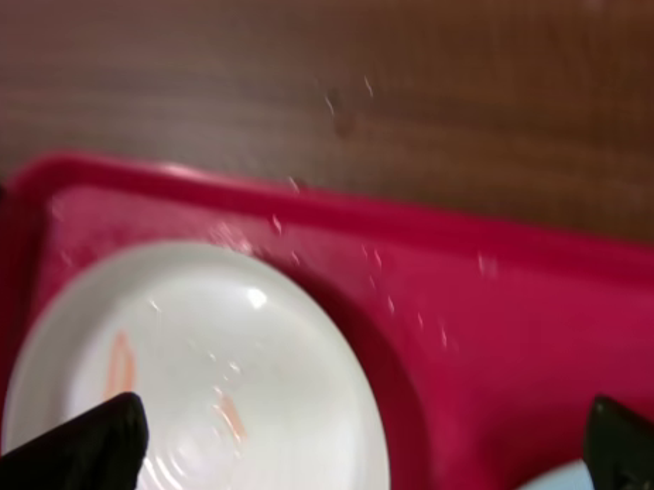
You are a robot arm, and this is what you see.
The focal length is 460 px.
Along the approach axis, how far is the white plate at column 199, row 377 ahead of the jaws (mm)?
95 mm from the fingertips.
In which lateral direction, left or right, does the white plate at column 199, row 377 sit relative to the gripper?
That's left.
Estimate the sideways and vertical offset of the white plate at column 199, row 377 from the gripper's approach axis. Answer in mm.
Move the gripper 77 mm to the left and 71 mm down.
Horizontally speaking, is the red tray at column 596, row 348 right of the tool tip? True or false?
True
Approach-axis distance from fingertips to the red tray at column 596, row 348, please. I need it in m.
That'd be 0.072 m.
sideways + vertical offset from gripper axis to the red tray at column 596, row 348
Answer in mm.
The alignment correction needed for the red tray at column 596, row 348 in the end effector's frame is 89 mm to the right and 36 mm down.
